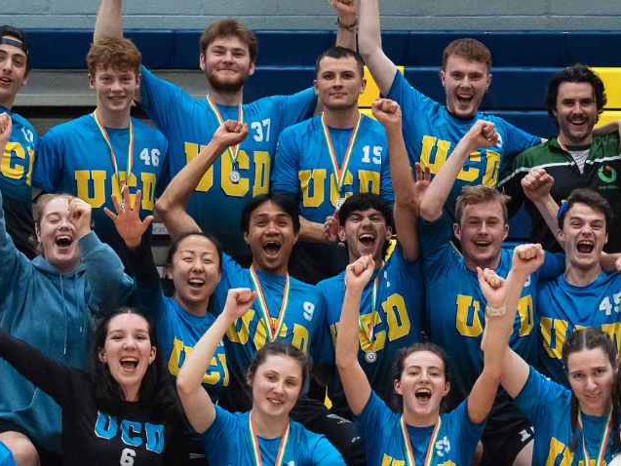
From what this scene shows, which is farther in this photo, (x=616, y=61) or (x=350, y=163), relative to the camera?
(x=616, y=61)

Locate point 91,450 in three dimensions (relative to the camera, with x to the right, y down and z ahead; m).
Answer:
(-0.62, 0.62, 4.19)

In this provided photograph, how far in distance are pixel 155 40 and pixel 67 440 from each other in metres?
3.06

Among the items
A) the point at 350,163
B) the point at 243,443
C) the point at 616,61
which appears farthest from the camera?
the point at 616,61

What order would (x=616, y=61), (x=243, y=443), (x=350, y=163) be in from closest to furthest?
1. (x=243, y=443)
2. (x=350, y=163)
3. (x=616, y=61)

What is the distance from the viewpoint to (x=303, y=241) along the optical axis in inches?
199

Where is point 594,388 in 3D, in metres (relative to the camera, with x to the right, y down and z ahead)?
(0.81, 0.45, 4.00)

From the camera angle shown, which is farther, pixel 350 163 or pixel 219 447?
pixel 350 163

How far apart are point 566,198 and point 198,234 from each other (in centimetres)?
125

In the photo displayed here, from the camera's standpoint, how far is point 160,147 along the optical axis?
16.9ft

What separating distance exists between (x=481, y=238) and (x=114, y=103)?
1.41m

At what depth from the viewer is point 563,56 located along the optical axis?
6793 mm

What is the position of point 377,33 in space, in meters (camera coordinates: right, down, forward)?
(0.25, -0.75, 5.34)

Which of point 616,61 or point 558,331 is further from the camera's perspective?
point 616,61

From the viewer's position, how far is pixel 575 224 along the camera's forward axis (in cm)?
446

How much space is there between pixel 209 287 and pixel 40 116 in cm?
269

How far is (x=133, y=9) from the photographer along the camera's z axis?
7.34m

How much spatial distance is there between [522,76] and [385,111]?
2.28 meters

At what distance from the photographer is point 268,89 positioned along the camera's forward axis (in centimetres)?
680

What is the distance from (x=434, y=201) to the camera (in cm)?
457

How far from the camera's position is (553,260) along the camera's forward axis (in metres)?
4.66

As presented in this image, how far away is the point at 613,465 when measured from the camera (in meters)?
3.94

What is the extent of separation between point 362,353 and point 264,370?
667 millimetres
